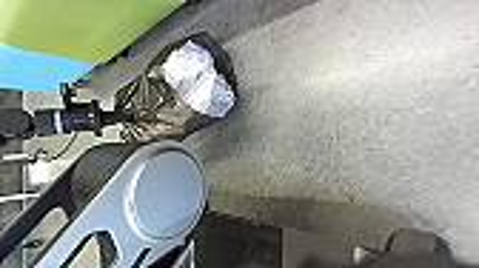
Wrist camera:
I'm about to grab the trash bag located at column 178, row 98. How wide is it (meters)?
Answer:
0.269 m
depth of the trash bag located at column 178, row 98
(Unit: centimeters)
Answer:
61.1 cm
